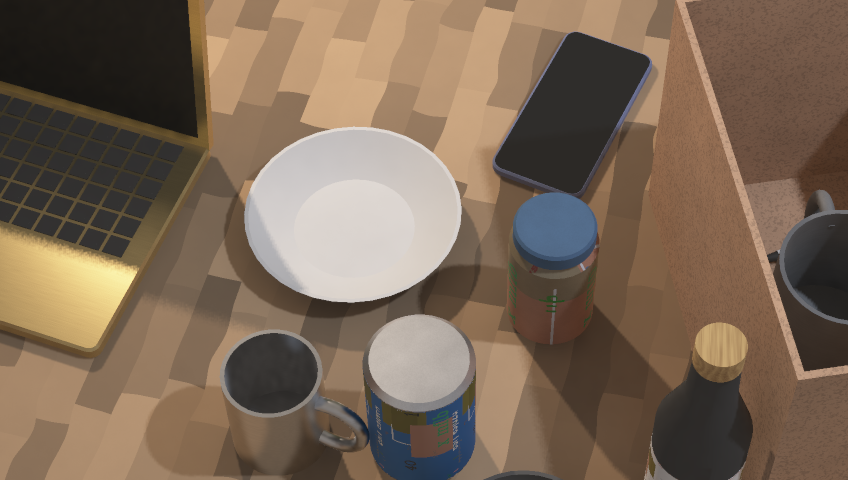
Question: farther from camera: the mug at (817,283) or the bottle at (704,414)? Answer in a sentence.
Answer: Of the pair the mug at (817,283) and the bottle at (704,414), the one farther out is the mug.

Question: The phone at (572,115) — depth in centimeters? Answer in a sentence.
Answer: In camera coordinates, the phone at (572,115) has a depth of 140cm.

Question: how far between the bottle at (704,414) and the phone at (572,115)
Answer in centimeters. Answer in a sentence.
Answer: From the bottle at (704,414) to the phone at (572,115) it is 41cm.

Question: Measure the straight-line distance from the mug at (817,283) to pixel (151,66). Answer in centimeters. Answer in a sentence.
Answer: The actual distance between the mug at (817,283) and pixel (151,66) is close to 52cm.

